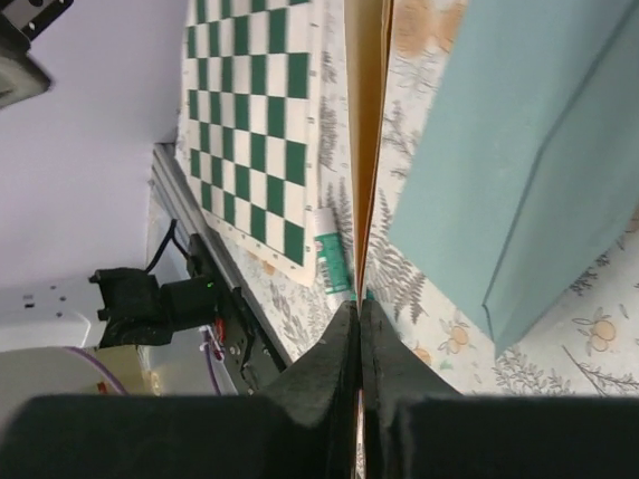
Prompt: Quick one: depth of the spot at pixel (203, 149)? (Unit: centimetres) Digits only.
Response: 62

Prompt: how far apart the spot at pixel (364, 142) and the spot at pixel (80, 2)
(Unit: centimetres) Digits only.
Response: 67

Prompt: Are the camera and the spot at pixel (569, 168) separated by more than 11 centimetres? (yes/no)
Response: yes

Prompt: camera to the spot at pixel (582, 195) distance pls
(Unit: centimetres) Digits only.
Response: 22

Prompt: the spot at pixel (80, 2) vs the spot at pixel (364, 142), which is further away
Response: spot at pixel (80, 2)

